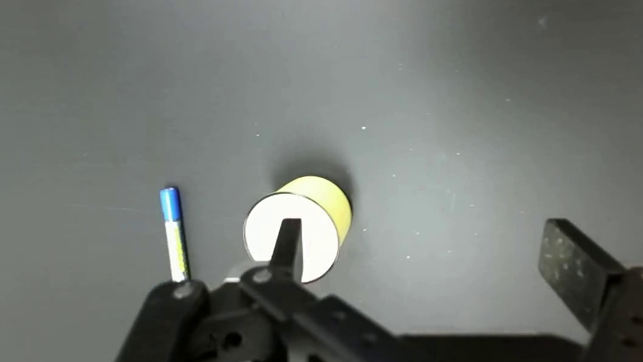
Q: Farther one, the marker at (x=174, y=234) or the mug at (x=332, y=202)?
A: the marker
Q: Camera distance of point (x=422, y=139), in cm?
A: 45.6 centimetres
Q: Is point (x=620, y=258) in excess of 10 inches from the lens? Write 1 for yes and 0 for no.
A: 1
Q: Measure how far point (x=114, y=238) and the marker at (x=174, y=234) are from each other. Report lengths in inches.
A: 3.8 inches
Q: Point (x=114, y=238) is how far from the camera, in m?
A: 0.590 metres
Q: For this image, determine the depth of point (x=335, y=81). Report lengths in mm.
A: 464 millimetres
